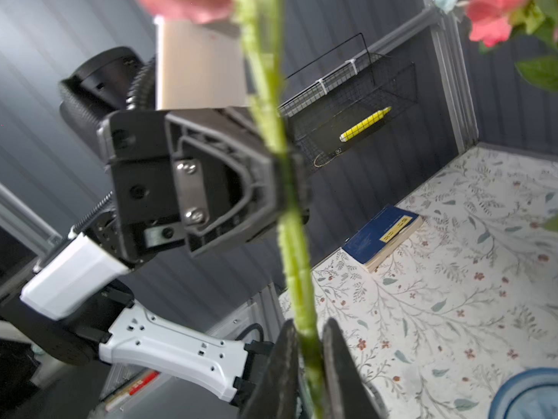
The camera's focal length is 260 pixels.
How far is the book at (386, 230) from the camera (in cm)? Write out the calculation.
Real size ≈ 18.5 cm
Opposite edges: (355, 260), (407, 211)
Apparent size = √((407 - 355)² + (260 - 211)²) = 71 px
Depth = focal length × real size / apparent size = 260 × 18.5 / 71 = 67.7 cm
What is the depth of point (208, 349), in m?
0.38
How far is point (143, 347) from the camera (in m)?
0.35
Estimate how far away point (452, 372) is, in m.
0.39
